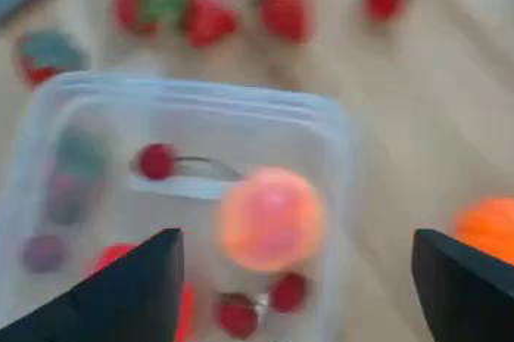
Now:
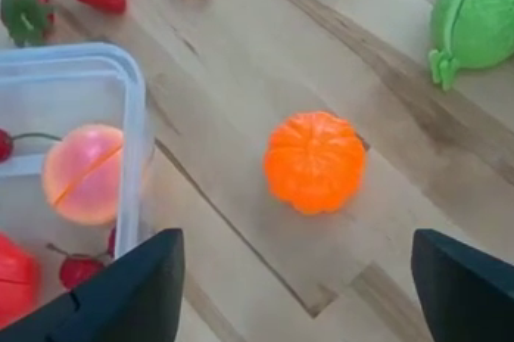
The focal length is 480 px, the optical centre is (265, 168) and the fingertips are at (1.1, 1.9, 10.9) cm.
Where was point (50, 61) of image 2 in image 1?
[248, 101]
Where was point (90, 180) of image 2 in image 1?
[273, 232]
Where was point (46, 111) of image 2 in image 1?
[221, 139]
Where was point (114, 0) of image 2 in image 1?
[302, 31]
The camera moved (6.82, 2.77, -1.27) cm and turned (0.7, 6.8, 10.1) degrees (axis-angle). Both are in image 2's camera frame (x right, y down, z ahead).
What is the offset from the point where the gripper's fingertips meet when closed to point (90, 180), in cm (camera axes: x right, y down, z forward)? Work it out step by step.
In image 1: (273, 232)
Lens distortion: small
Corrected for the turn = (273, 232) rotated by (-0.7, -6.8, -10.1) degrees = (228, 241)
Parallax in x = 228 - 90 = 138 px
Pixels from centre = 228 - 265 = -37 px
Depth = (focal length * move right - pixels from centre * move ahead) / parallax = (480 * 6.82 - (-37) * (-1.27)) / 138 = (3273.6 - 46.99) / 138 = 3226.61 / 138 = 23.4 cm
Right of the camera = (x - centre x) * depth / focal length = (90 - 265) * 23.4 / 480 = -8.5 cm
Down from the camera = (y - centre y) * depth / focal length = (180 - 168) * 23.4 / 480 = 0.6 cm
From the fingertips = (right, down, depth) - fingertips = (-8.5, 0.6, 23.4) - (1.1, 1.9, 10.9) = (-9.6, -1.3, 12.5) cm
Between the fingers? no
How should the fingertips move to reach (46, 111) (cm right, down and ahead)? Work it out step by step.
In image 1: (221, 139)
Lens distortion: small
Corrected for the turn = (221, 139) rotated by (-0.7, -6.8, -10.1) degrees = (159, 158)
Parallax in x = 159 - 46 = 113 px
Pixels from centre = 159 - 265 = -106 px
Depth = (focal length * move right - pixels from centre * move ahead) / parallax = (480 * 6.82 - (-106) * (-1.27)) / 113 = (3273.6 - 134.62) / 113 = 3138.98 / 113 = 27.8 cm
Right of the camera = (x - centre x) * depth / focal length = (46 - 265) * 27.8 / 480 = -12.7 cm
Down from the camera = (y - centre y) * depth / focal length = (111 - 168) * 27.8 / 480 = -3.3 cm
From the fingertips = (right, down, depth) - fingertips = (-12.7, -3.3, 27.8) - (1.1, 1.9, 10.9) = (-13.8, -5.2, 16.9) cm
Between the fingers? no
